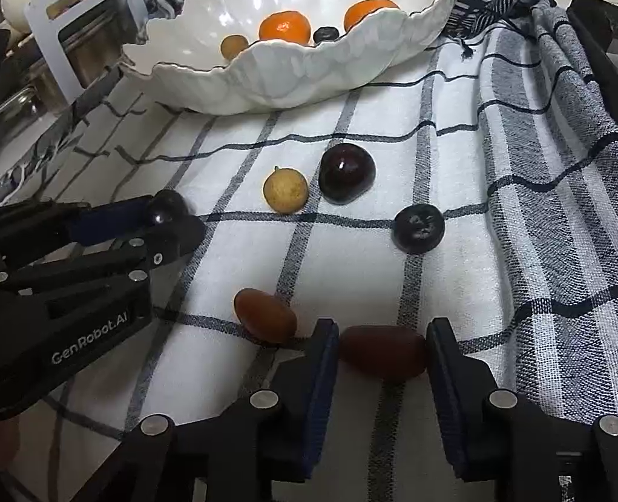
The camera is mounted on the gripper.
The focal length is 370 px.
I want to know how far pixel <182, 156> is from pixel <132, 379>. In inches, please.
6.1 in
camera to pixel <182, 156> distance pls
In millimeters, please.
247 mm
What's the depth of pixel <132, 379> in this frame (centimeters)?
15.4 cm
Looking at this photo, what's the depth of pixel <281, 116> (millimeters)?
244 mm
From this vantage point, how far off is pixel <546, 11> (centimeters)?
18.9 cm
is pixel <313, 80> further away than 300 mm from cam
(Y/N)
N
